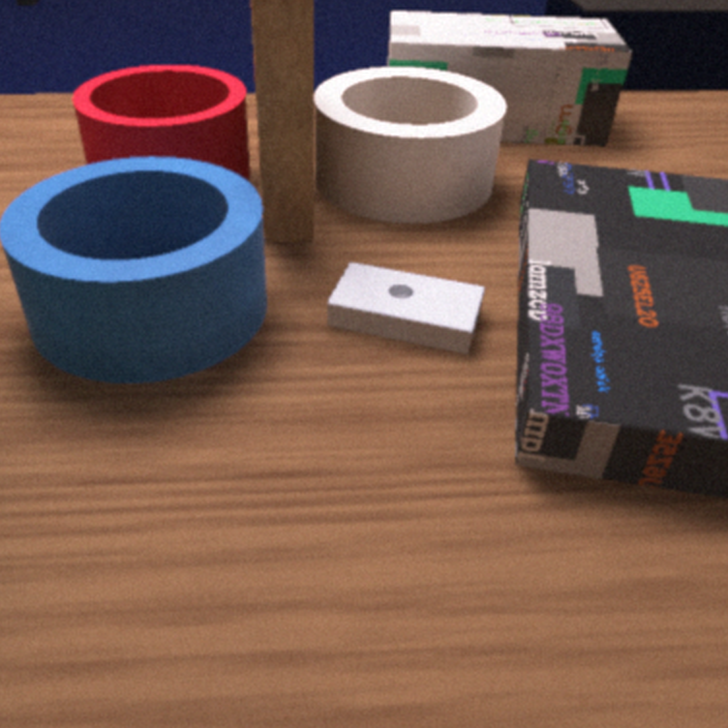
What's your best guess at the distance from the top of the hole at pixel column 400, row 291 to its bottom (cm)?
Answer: 0.5
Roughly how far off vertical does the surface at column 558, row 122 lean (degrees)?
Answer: 0
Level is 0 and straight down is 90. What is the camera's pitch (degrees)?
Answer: 40
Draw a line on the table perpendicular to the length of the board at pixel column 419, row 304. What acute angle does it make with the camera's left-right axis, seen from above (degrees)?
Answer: 76
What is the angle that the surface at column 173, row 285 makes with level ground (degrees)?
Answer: 89
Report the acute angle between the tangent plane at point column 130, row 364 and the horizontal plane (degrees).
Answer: 90
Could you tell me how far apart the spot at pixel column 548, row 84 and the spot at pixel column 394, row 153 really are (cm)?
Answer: 14.8
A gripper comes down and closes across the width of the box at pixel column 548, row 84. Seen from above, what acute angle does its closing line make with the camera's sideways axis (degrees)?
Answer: 90
